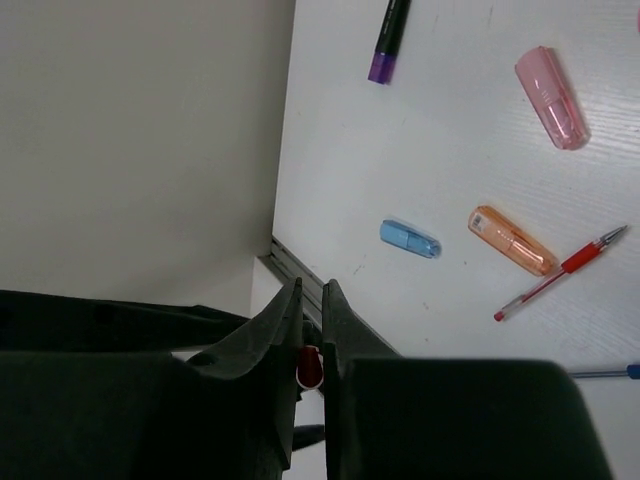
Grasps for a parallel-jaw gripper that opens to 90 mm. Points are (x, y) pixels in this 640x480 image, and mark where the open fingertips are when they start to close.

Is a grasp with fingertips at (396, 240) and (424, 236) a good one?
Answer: No

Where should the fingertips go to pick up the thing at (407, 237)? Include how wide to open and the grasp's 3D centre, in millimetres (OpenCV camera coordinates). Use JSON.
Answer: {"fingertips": [[407, 257], [412, 219]], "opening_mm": 45, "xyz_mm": [94, 2, 456]}

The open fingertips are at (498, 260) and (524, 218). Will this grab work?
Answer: Yes

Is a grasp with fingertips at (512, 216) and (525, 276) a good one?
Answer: No

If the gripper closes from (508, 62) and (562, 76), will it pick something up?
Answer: No

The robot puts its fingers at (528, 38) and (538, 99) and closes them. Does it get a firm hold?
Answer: No

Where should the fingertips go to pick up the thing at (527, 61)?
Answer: [[525, 116], [582, 78]]

